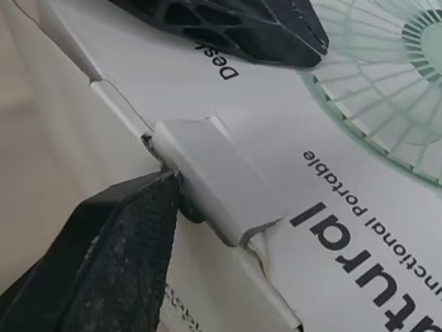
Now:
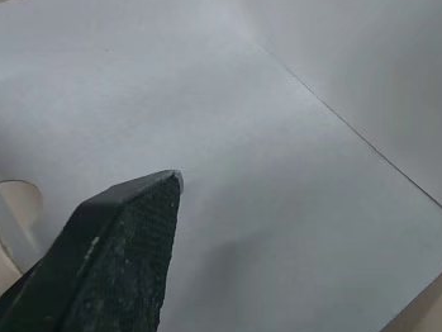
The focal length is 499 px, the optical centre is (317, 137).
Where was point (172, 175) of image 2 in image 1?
on the gripper
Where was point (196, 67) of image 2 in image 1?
hidden
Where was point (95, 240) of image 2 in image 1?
on the gripper
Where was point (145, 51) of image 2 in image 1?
hidden
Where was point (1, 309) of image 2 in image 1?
on the gripper
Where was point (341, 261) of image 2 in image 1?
out of view
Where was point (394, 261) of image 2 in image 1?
out of view
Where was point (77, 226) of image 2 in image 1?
on the gripper
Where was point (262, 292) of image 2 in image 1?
out of view
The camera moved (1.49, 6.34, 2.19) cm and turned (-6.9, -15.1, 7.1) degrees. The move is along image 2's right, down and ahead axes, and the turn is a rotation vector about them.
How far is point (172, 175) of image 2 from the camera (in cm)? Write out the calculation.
In image 1: it moves with the camera, so can't triangulate
Depth ≈ 9.7 cm
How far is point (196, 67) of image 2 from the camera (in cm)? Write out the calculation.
In image 1: hidden, so can't triangulate
Depth ≈ 15.8 cm
